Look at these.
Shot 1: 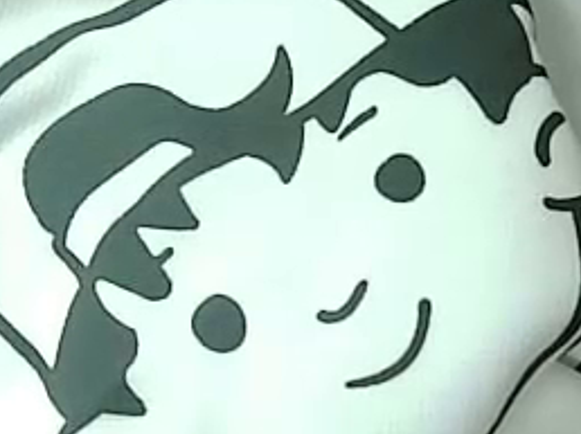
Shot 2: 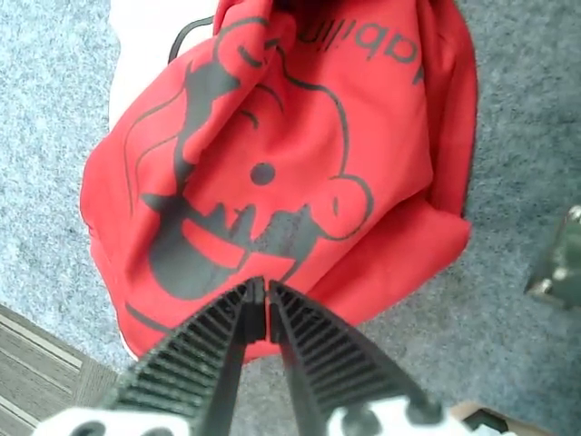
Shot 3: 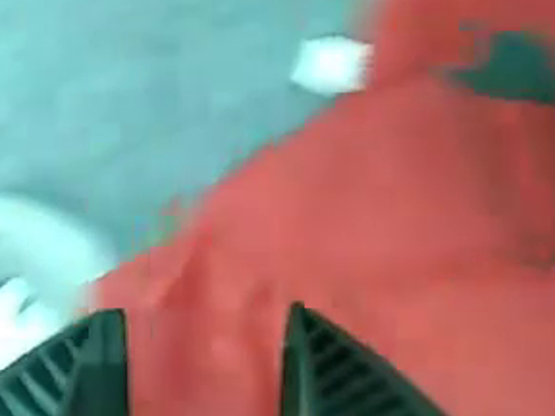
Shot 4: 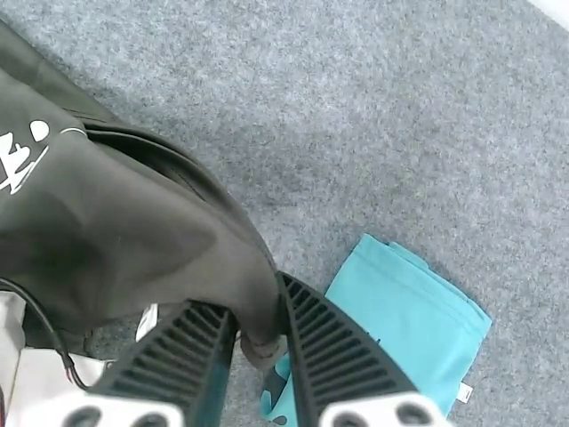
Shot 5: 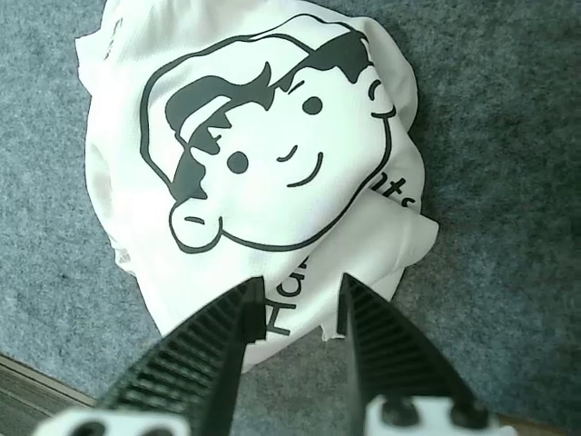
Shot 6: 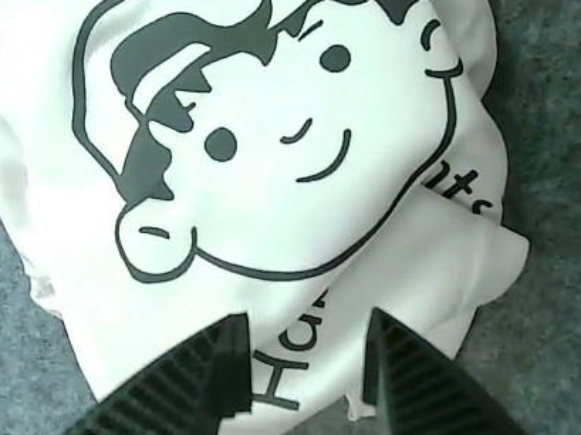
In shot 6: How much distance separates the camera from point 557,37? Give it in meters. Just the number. 0.226
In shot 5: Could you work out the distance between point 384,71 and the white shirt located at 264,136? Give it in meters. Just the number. 0.070
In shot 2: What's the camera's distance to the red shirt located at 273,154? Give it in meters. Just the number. 0.163
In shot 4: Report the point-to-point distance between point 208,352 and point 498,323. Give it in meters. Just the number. 0.344
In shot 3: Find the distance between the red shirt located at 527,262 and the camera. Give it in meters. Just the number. 0.239
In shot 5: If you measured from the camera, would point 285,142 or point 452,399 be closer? point 452,399
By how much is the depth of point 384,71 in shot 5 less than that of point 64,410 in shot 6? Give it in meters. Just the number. 0.082
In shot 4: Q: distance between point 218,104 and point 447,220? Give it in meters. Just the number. 0.213
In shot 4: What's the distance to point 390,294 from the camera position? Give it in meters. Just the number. 0.305
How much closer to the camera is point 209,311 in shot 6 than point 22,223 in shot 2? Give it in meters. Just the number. 0.112
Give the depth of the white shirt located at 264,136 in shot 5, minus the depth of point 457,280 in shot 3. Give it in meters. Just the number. -0.052
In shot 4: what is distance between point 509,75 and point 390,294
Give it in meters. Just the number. 0.226
